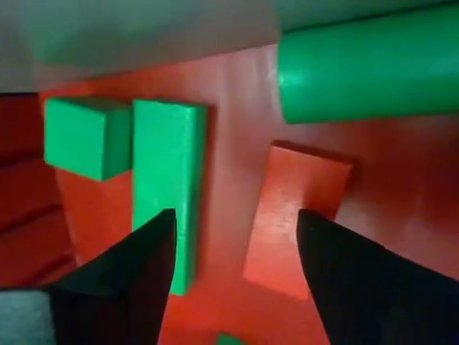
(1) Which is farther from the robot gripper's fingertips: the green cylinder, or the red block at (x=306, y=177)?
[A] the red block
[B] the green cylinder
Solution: B
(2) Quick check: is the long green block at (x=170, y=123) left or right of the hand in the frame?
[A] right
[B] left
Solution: B
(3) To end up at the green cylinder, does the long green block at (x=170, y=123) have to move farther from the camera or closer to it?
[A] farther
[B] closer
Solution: B
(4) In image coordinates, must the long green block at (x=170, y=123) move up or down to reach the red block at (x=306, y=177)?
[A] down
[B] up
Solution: A
